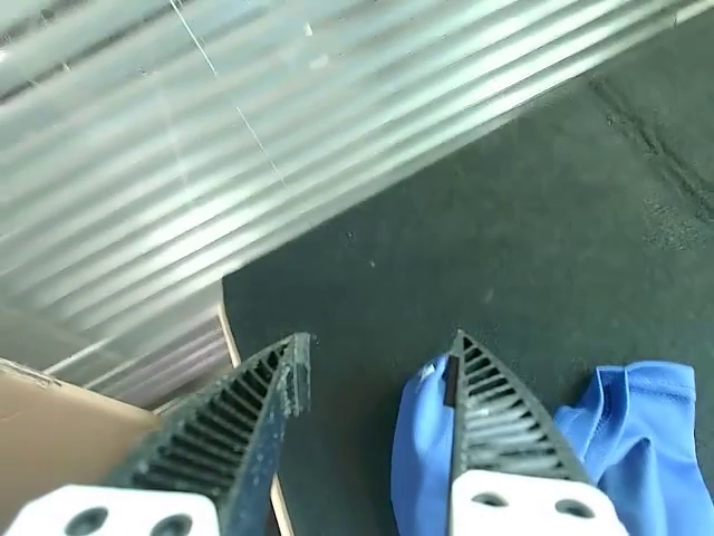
Q: So how far away from us is the crumpled blue shirt at pixel [637, 448] in this picture in centimetres?
A: 24.1 centimetres
Q: So how far away from us is the spot at [569, 317] in this picture in centimetres?
A: 28.2 centimetres
Q: So how far away from us is the spot at [218, 484] in this picture in centimetres?
A: 8.1 centimetres
Q: So how far away from us is the spot at [704, 331] in this picture in centimetres?
A: 25.8 centimetres
Q: So how far away from us is the spot at [473, 377] in this picture in centimetres?
A: 10.5 centimetres
Q: So how far away from us is the spot at [353, 159] in this picture in centimetres?
A: 38.9 centimetres
Q: Which is at a greater distance from the camera, the spot at [446, 281] or the spot at [380, 509]?
A: The spot at [446, 281]
